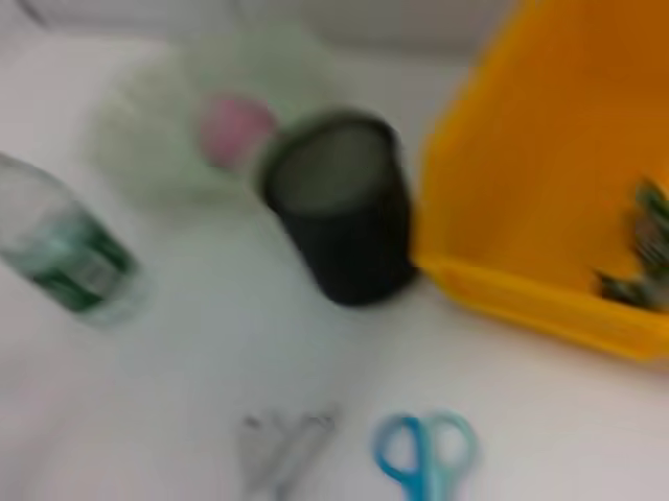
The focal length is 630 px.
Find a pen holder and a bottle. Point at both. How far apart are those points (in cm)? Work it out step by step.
Pen holder: pixel (339, 219), depth: about 33.6 cm
Bottle: pixel (63, 261), depth: about 40.2 cm
Offset in the image plane: about 17.6 cm
Depth offset = 40.2 - 33.6 = 6.6 cm
Distance = sqrt(offset in the image plane^2 + depth offset^2) = sqrt(17.6^2 + 6.6^2) = 18.8 cm
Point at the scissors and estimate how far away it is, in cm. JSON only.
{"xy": [422, 454], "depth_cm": 33.4}
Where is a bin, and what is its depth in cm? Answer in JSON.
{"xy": [544, 187], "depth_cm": 41.5}
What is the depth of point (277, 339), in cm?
41.0
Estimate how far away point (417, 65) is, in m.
0.56
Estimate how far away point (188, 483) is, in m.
0.36
